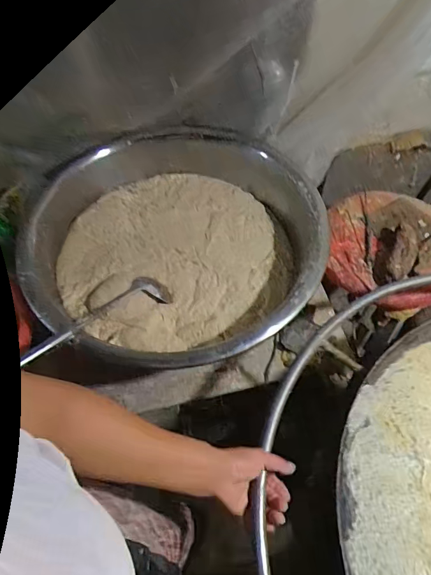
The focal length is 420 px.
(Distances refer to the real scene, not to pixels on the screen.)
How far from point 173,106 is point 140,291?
458 mm

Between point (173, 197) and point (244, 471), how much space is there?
2.227ft

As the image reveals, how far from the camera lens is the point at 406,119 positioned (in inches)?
41.63

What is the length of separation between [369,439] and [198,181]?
2.276 feet

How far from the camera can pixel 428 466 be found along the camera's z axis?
1.764 ft

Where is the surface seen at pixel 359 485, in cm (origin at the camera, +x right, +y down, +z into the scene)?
(18.1, 25.0, 52.6)

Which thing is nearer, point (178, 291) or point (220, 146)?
point (178, 291)

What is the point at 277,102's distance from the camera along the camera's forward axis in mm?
994

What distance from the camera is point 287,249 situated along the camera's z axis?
0.911m

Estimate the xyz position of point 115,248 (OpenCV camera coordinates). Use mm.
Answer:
(-219, -86, 909)

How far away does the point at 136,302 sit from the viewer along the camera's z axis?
0.825 m

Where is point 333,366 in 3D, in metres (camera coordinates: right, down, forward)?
(0.238, 0.160, 0.842)

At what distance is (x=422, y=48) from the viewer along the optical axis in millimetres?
846

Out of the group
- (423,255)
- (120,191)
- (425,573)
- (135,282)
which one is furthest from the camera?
(120,191)

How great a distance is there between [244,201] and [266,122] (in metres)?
0.184

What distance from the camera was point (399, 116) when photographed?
1.043 meters

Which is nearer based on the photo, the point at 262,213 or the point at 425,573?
the point at 425,573

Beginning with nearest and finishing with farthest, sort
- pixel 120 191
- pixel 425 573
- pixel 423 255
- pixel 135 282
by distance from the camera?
1. pixel 425 573
2. pixel 135 282
3. pixel 423 255
4. pixel 120 191

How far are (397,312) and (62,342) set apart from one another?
2.297 feet

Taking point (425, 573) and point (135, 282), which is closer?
point (425, 573)

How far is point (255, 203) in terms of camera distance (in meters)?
1.006

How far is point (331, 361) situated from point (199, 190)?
1.641ft

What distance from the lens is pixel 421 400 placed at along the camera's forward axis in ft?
1.922
